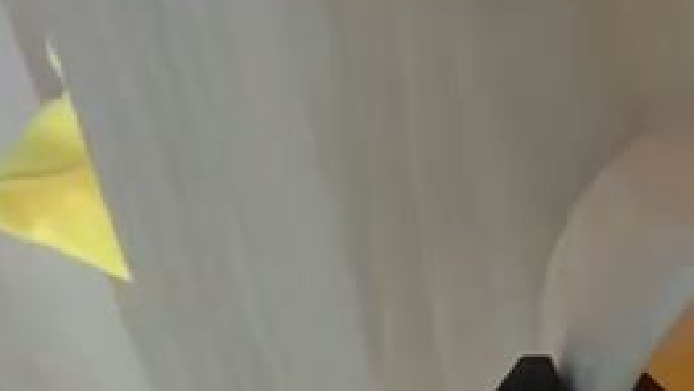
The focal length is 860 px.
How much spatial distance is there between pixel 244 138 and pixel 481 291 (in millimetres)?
62

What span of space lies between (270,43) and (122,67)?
34 mm

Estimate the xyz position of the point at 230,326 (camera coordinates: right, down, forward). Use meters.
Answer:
(-0.026, 0.030, 0.201)

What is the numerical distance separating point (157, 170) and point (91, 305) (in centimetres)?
18.5

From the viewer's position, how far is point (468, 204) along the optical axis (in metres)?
0.185

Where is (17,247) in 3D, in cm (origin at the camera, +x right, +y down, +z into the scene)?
(-13.1, 2.2, 37.2)

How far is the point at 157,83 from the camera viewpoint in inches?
7.83

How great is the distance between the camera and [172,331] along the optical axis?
205mm

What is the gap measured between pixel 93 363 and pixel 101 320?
0.019 meters

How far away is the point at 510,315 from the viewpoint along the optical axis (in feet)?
0.607

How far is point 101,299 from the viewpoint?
366mm

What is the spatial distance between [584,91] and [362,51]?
0.158ft

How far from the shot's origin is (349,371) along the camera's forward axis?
7.70 inches

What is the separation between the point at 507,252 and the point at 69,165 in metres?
0.203

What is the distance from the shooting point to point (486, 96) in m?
0.181

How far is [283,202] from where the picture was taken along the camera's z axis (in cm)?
19.5

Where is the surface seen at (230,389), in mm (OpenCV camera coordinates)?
(-26, 45, 203)

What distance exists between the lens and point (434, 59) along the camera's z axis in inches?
7.22
